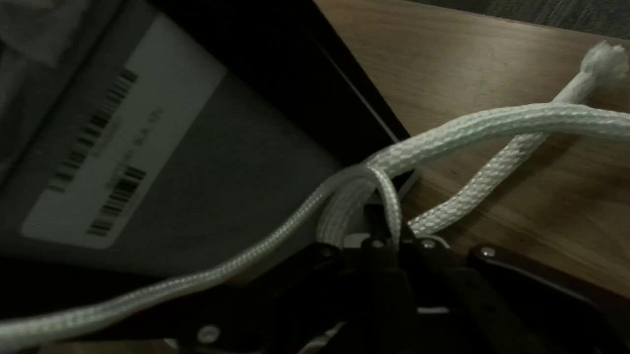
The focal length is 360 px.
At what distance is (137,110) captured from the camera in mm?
105

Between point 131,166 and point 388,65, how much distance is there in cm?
23.1

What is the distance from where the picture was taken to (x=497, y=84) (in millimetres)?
240

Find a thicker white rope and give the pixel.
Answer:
[517, 120]

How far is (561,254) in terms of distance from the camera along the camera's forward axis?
19.3 cm

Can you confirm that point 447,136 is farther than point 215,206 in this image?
Yes

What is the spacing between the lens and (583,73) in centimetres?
19.3

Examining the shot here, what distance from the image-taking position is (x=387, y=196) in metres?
0.152

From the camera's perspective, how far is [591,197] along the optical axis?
0.636ft

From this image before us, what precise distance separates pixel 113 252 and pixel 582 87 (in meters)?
0.233

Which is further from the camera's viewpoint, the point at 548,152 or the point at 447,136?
the point at 548,152

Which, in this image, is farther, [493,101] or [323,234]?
[493,101]

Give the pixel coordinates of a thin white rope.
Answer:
(207, 275)

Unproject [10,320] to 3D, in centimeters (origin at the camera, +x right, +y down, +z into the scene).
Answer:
(-9.2, 4.3, 10.9)

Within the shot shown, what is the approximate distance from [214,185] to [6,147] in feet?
0.203

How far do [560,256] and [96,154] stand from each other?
0.219 meters

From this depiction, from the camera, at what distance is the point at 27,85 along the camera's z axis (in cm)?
8.6

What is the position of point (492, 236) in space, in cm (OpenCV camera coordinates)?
(10.4, 3.4, 21.3)

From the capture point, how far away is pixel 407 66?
0.925ft
